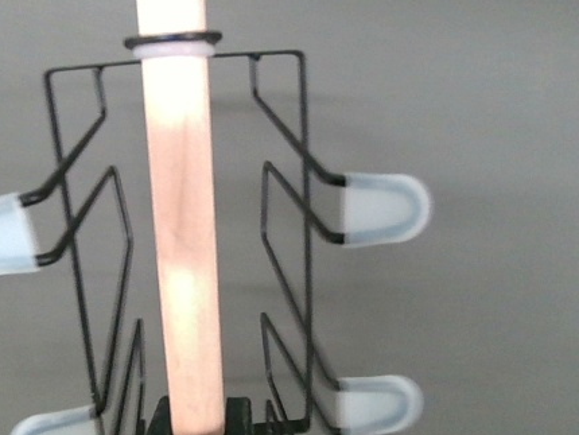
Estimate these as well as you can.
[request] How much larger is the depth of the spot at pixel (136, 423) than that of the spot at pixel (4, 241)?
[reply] 31.8 cm.
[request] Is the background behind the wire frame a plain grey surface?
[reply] Yes, plain grey.
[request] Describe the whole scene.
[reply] A black wire frame with bent arms stands out against a plain grey surface. The arms end in translucent, pale bluish-white rounded tips on both sides. A light wooden rod runs from the top to the bottom of the view, passing a black ring near the top of the frame.
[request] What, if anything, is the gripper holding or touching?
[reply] No gripper fingers can be clearly made out, so it isn't plain whether anything is being held or touched.
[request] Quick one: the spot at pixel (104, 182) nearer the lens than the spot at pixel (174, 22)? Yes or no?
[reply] No.
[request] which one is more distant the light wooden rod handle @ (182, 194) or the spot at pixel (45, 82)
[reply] The spot at pixel (45, 82).
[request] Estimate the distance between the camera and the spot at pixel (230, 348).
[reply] 46.3 cm.
